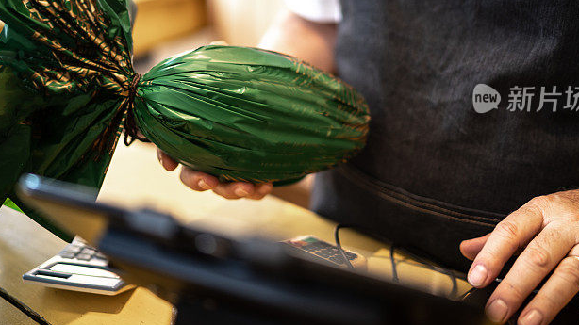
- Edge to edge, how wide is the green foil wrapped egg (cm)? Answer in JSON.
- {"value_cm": 11.4}
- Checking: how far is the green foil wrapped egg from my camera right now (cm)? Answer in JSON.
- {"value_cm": 59.2}
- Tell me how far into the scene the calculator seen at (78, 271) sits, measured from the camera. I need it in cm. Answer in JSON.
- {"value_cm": 60.0}
